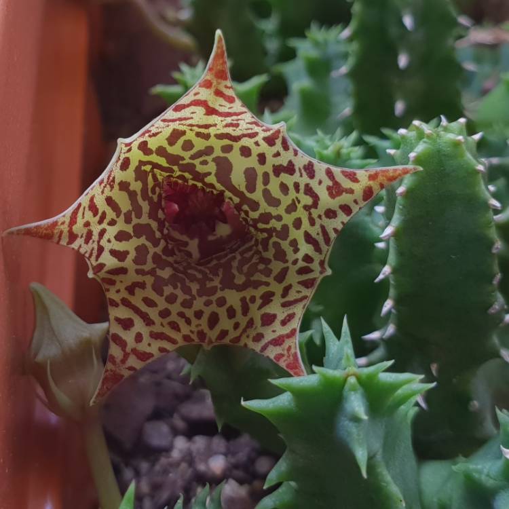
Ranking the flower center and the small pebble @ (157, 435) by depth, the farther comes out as the small pebble.
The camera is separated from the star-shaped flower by 131 mm.
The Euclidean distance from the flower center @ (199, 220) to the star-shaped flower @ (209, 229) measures 2 mm.
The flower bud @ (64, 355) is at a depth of 133 mm.
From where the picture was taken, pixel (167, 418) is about 167 mm away.
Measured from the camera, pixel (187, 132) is 119 mm away.
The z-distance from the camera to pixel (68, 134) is 182 mm.
